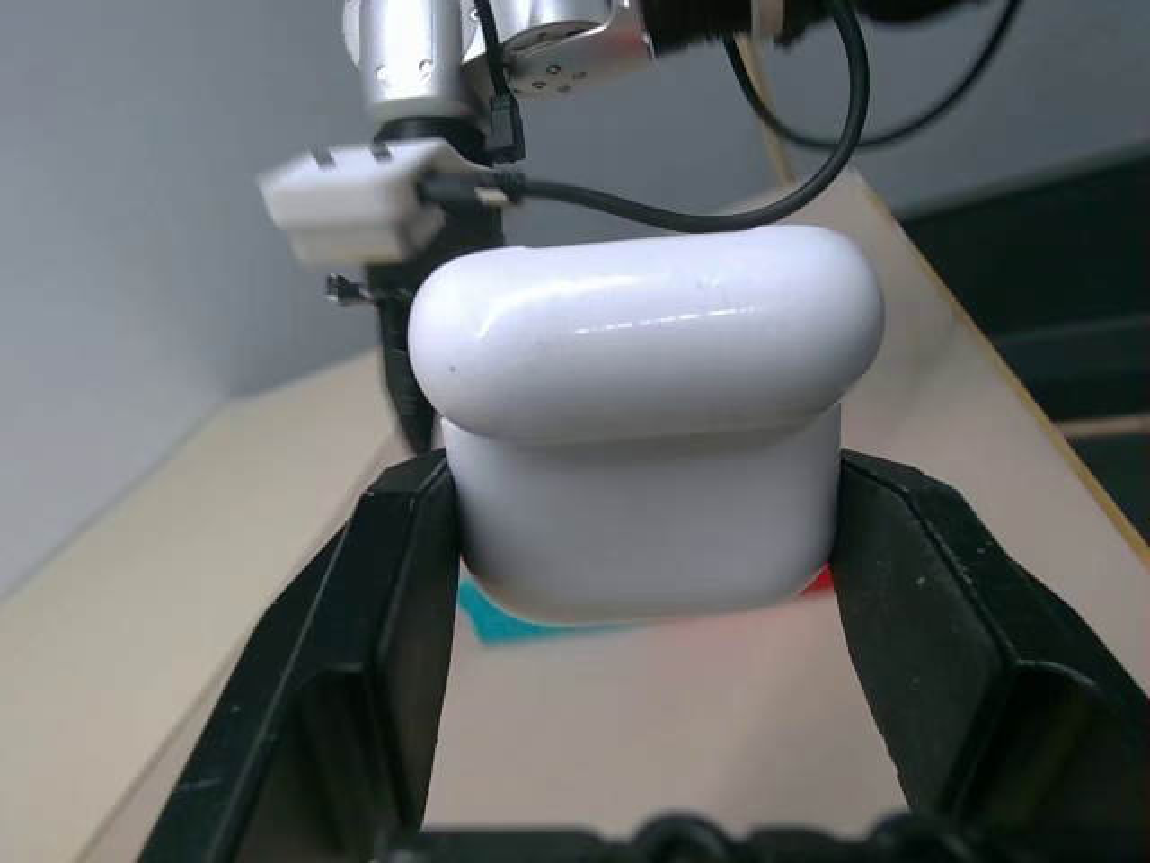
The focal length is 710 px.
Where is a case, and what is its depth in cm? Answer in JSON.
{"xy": [647, 423], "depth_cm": 7.5}
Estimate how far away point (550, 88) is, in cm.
30.0
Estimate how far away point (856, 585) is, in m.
0.09
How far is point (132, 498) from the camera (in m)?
0.76
